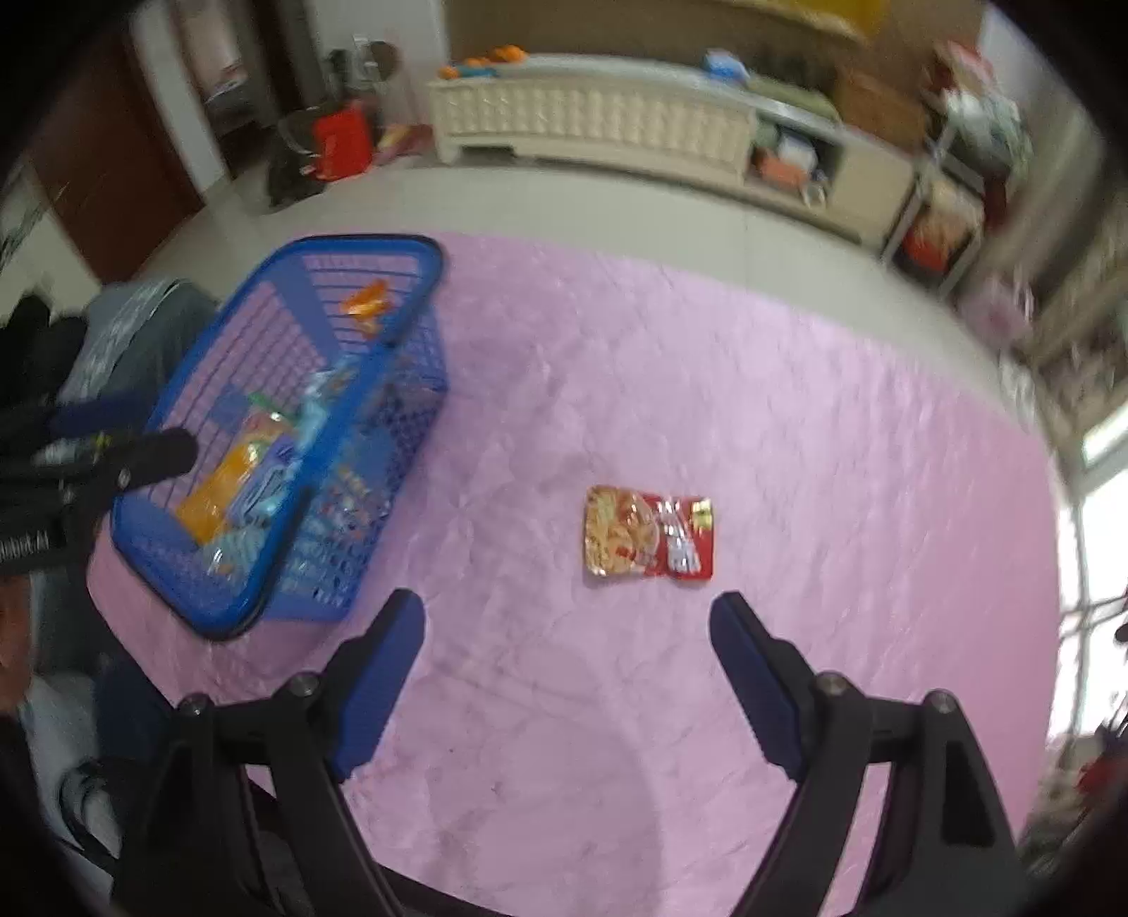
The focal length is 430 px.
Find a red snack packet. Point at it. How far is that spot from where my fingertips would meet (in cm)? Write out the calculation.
Where the fingertips would meet: at (570, 599), depth ≈ 12.9 cm
Red snack packet: at (647, 533), depth ≈ 26.9 cm
Ahead = object depth - fingertip depth = 26.9 - 12.9 = 14.0 cm
Right of the fingertips ≈ 5.0 cm
Down from the fingertips ≈ -0.3 cm
Total distance = sqrt(ahead^2 + right^2 + down^2) = sqrt(14.0^2 + 5.0^2 + (-0.3)^2) = 14.9 cm
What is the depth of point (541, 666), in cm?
24.0
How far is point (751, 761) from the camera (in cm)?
21.2
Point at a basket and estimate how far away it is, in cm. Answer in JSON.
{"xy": [353, 244], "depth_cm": 22.3}
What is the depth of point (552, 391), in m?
0.317
